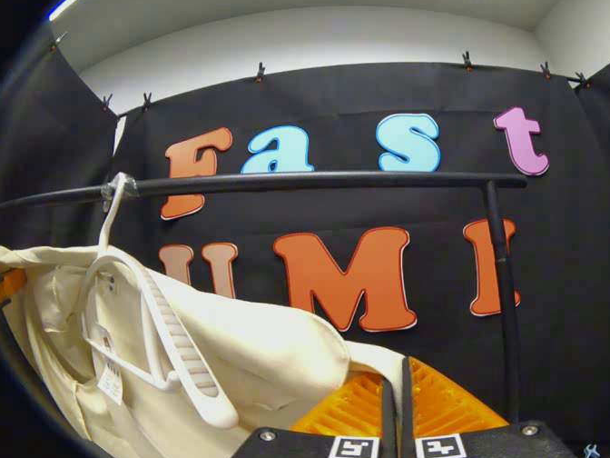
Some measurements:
From the camera, how far is the point at <275, 246> (centimetres)?
83.4 cm.
Is the point at <434, 220> nearer to the camera than the point at <388, 77>, or the other way round?
The point at <434, 220>.
What's the straight distance from the point at <275, 246> over to the point at <388, 77> (centimetres)?
81.1 cm.
Give the depth of the point at <471, 250> relative to the camera. I need it in centimetres.
70.4 cm.
